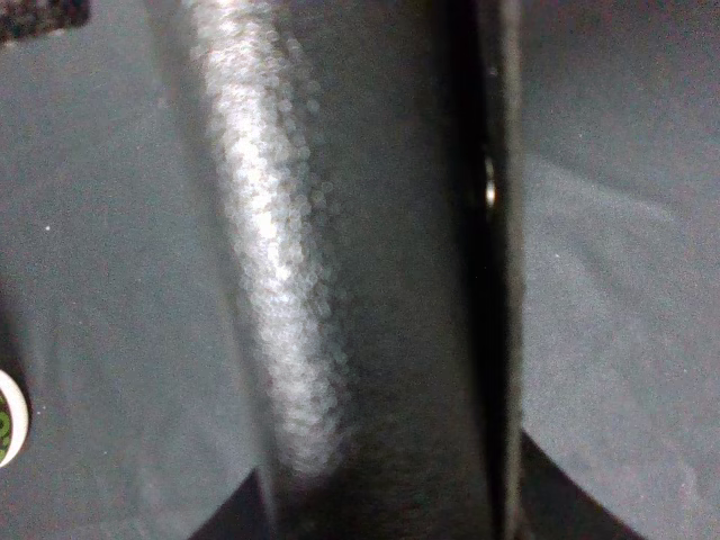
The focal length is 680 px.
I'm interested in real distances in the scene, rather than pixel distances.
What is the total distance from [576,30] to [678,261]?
10.0 centimetres

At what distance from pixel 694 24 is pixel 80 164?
0.274 meters

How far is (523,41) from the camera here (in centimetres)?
27.9

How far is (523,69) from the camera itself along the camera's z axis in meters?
0.280

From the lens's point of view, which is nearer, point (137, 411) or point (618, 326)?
point (618, 326)

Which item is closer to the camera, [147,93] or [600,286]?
[600,286]

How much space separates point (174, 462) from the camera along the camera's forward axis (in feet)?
1.098

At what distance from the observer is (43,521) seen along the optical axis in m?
0.355

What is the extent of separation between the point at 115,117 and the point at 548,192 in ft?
0.660

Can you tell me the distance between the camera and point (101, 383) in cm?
34.0

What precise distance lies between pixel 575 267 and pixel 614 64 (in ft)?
0.268

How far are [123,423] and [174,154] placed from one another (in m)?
0.134

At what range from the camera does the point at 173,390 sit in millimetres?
332

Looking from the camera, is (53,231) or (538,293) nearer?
(538,293)

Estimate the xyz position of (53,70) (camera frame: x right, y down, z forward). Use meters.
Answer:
(-0.145, -0.093, 0.329)

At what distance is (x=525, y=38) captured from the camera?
0.279m

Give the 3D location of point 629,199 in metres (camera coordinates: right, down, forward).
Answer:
(0.109, -0.027, 0.277)

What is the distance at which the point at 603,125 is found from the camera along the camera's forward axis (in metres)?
0.276

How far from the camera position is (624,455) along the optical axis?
0.936 feet

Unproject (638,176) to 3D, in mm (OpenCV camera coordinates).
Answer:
(112, -36, 275)

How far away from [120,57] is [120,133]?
0.034 metres
